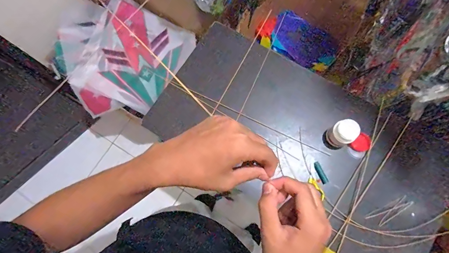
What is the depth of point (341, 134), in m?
0.617
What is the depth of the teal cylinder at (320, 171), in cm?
66.2
